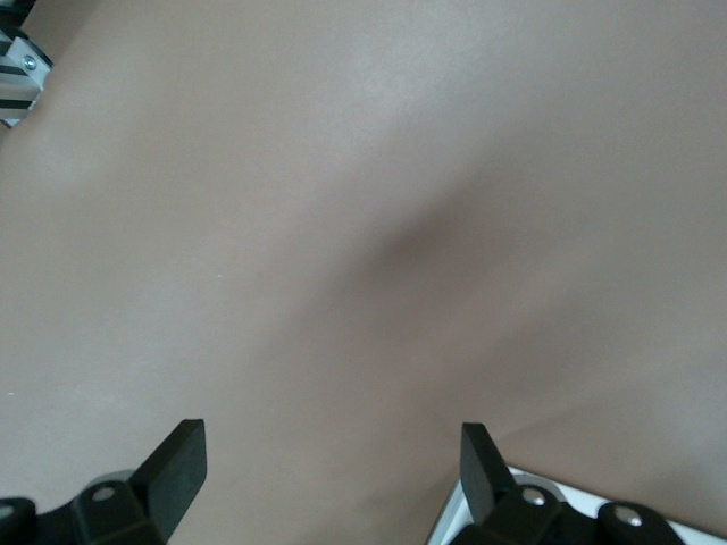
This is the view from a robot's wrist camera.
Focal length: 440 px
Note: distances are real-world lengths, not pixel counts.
**Work out how far pixel (524, 282) is from pixel (503, 93). Round it. Write numbers in words.**
seven inches

**Camera distance of pixel (500, 242)? Round it. Write numbers in words.**
sixteen inches

**Kindly provide the distance between pixel (7, 355) and pixel (700, 259). Round it. Write numbers in words.**
twenty-nine inches

**Estimate the camera's range to pixel (524, 282). Round it. Write numbers in words.**
seventeen inches

**So how far away from us is pixel (306, 437) in this picture? Round it. Write numbers in words.**
twenty inches

